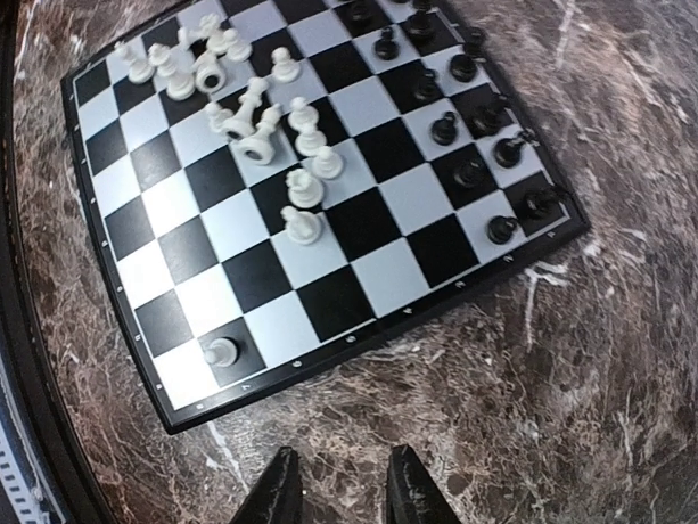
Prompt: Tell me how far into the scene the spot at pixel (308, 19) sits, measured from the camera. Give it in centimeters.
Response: 22.2 cm

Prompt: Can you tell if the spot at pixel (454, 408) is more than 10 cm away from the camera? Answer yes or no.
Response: yes

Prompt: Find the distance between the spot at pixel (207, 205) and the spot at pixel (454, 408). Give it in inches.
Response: 7.3 in

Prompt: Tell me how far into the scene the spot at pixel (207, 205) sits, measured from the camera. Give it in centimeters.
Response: 21.1 cm

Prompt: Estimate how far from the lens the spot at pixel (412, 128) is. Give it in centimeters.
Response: 21.2 cm

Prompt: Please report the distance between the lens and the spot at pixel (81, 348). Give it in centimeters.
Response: 22.2 cm

